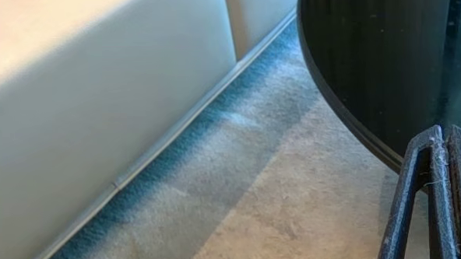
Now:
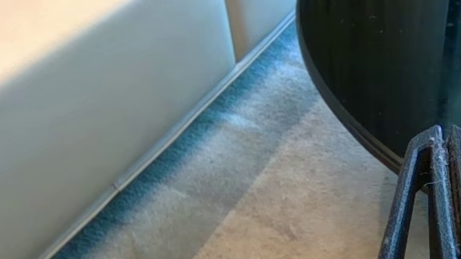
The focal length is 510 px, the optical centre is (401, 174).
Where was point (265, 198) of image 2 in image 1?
[265, 197]
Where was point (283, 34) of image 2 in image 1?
[283, 33]
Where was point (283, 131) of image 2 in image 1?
[284, 130]
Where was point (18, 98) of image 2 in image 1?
[18, 96]
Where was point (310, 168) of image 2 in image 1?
[310, 167]
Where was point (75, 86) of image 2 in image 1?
[75, 85]
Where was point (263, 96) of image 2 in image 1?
[264, 95]
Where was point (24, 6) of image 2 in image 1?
[24, 5]
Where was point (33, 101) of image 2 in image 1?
[33, 100]
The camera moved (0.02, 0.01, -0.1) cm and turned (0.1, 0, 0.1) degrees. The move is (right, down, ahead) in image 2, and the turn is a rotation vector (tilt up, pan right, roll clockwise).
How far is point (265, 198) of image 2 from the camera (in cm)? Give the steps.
Match in image 1: (265, 197)
Lens distortion: small
With the camera's turn undone = (265, 197) rotated by (-0.1, 0, -0.1) degrees = (265, 198)
Parallax in x = 265 - 265 = 0 px, too small to triangulate
Depth ≈ 103.0 cm
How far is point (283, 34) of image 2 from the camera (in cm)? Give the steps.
Match in image 1: (283, 33)
Lens distortion: small
With the camera's turn undone = (283, 33) rotated by (-0.1, 0, -0.1) degrees = (283, 34)
Parallax in x = 283 - 283 = 0 px, too small to triangulate
Depth ≈ 139.5 cm
